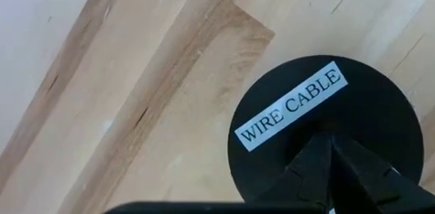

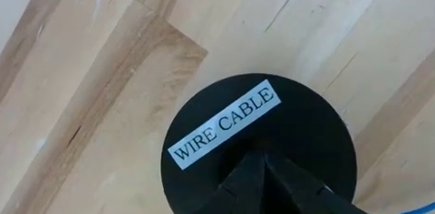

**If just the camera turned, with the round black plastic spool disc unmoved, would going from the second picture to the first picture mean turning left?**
yes

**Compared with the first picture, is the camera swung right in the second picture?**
yes

